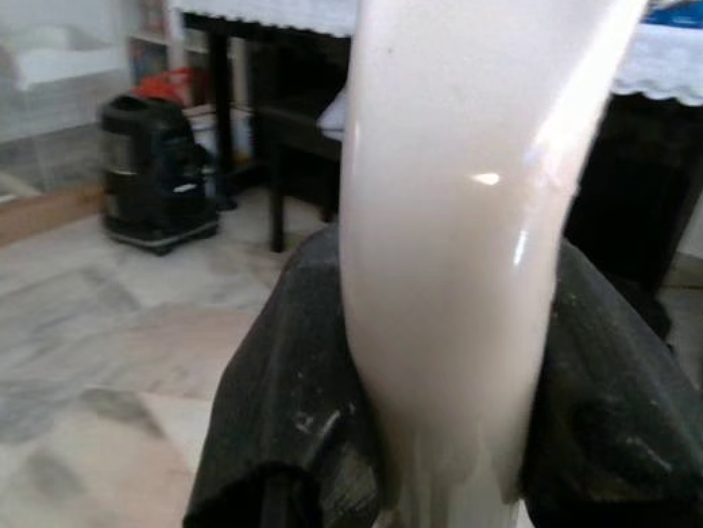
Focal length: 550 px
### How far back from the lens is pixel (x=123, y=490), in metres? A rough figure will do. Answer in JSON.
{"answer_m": 0.94}

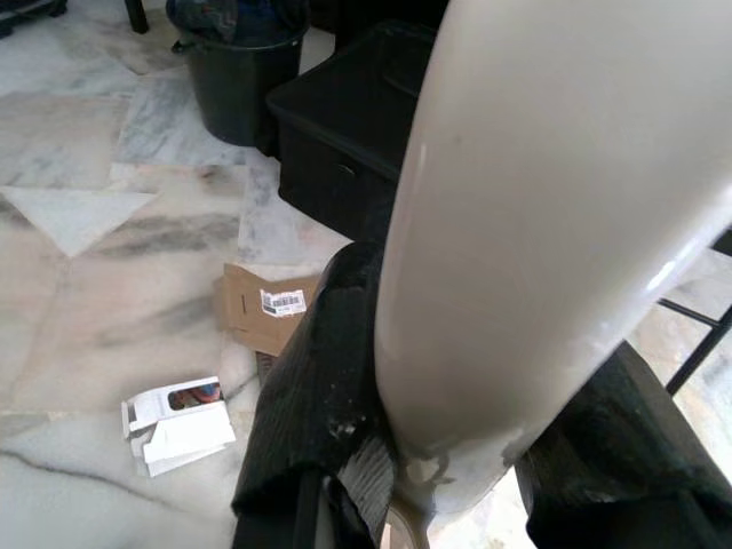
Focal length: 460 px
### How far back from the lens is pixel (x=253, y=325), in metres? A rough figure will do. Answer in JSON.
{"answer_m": 0.80}

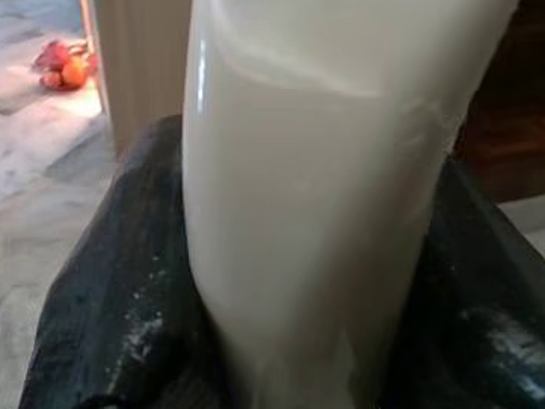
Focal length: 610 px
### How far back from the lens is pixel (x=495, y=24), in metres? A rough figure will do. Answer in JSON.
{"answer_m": 0.07}

